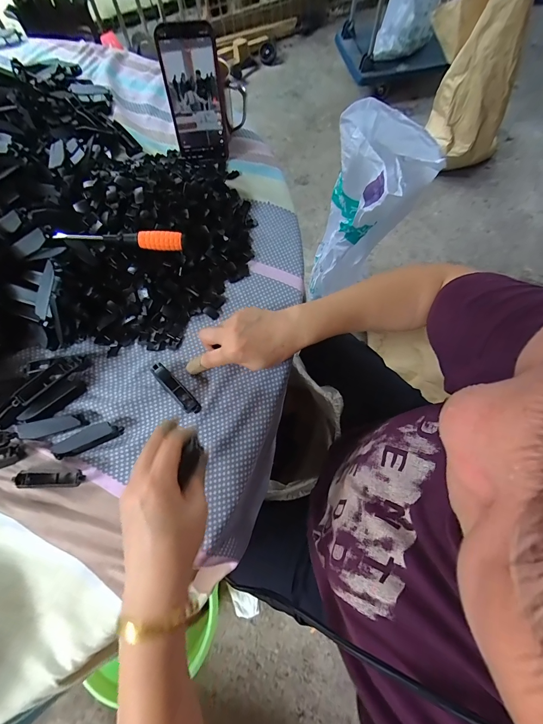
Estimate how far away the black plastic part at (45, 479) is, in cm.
33.0
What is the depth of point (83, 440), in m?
0.341
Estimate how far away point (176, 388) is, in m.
0.361
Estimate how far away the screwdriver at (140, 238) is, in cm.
38.2
